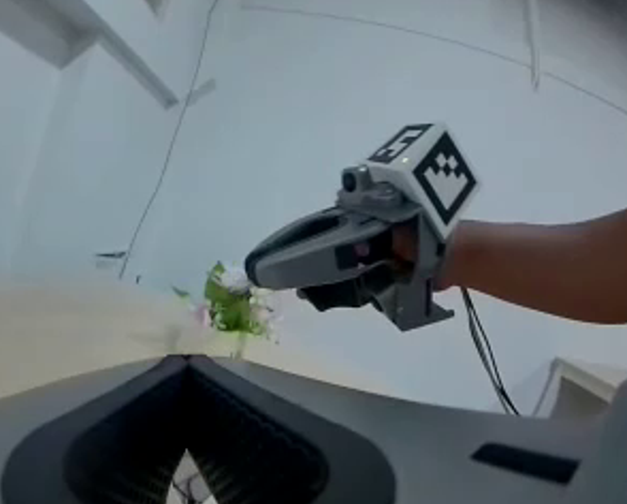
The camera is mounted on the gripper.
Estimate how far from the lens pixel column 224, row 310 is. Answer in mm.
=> It's roughly 499 mm from the lens.
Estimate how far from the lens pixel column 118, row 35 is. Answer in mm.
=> It's roughly 724 mm from the lens.
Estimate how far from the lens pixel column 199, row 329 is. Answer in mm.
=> It's roughly 488 mm from the lens.
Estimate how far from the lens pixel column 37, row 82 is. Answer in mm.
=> It's roughly 606 mm from the lens.
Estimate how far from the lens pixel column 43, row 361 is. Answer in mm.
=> It's roughly 325 mm from the lens.
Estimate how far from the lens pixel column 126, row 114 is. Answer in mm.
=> It's roughly 993 mm from the lens.
